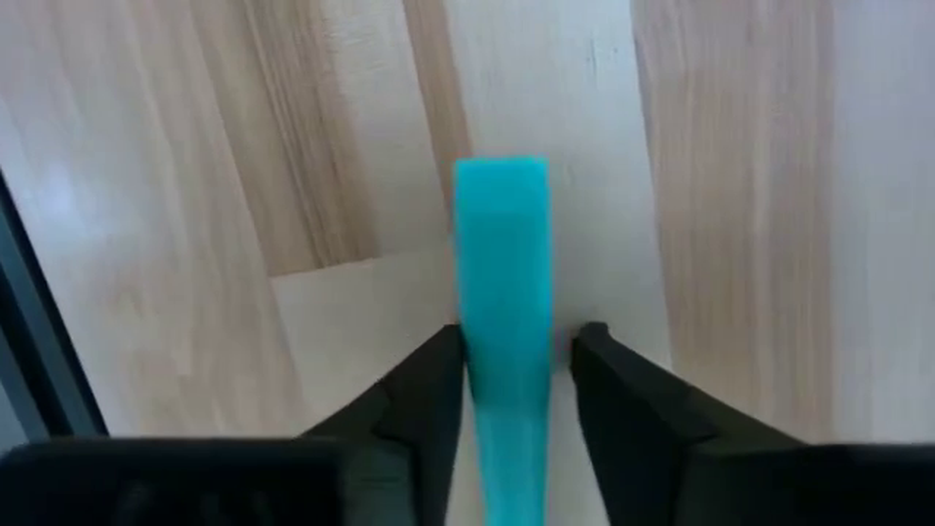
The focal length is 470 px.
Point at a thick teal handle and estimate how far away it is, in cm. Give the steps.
Position in the image: (501, 184)
Endpoints: (466, 343), (550, 341)
Size in pixels = sqrt((550 - 466)^2 + (343 - 341)^2) = 84 px
Actual size ≈ 1.6 cm
Distance from the camera = focal length * actual size / size in pixels = 470 * 1.6 / 84 = 9.0 cm
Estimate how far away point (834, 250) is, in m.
0.10
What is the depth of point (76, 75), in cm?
9.0
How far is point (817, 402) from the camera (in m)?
0.10
